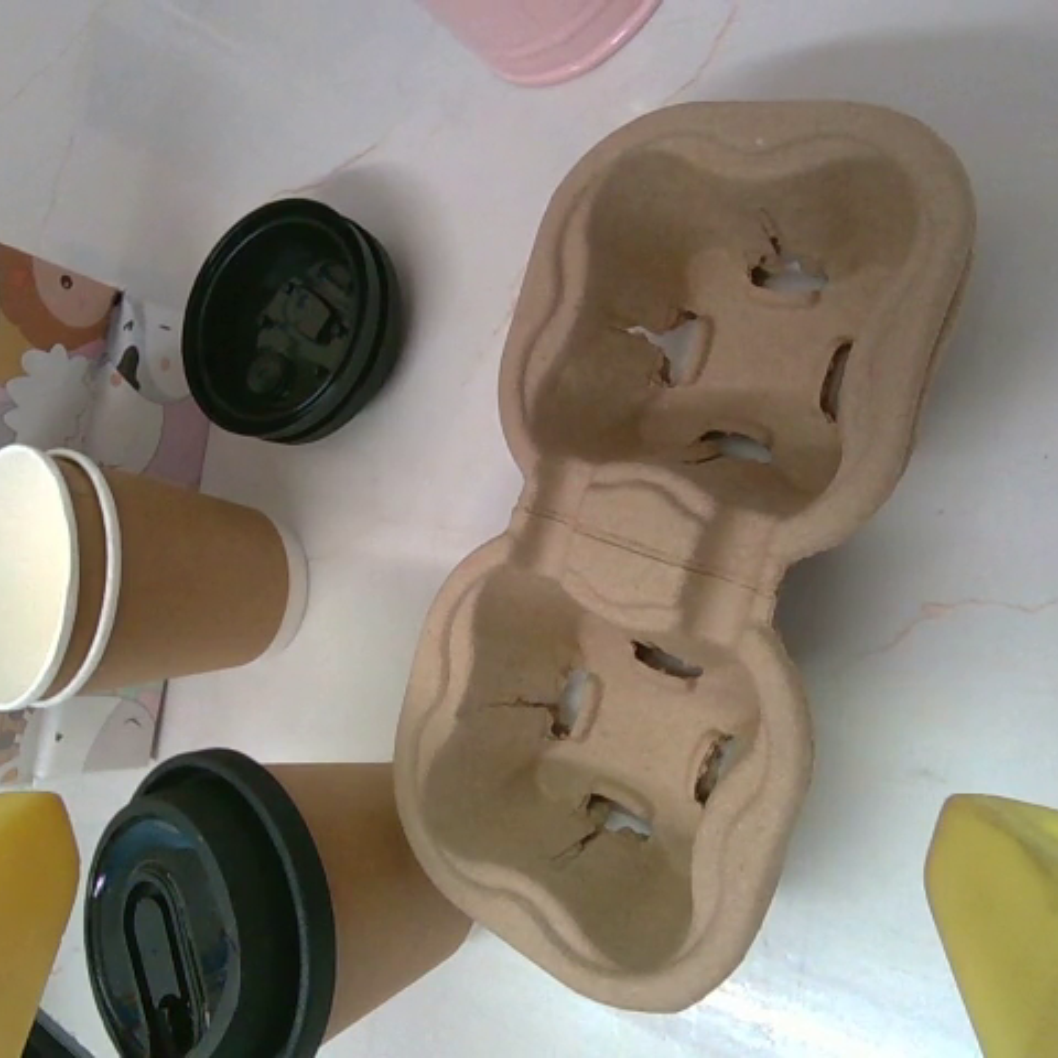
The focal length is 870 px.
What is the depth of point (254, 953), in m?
0.199
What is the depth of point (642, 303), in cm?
23.6
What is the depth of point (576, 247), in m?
0.224
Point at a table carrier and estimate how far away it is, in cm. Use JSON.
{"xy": [671, 532], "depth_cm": 19.9}
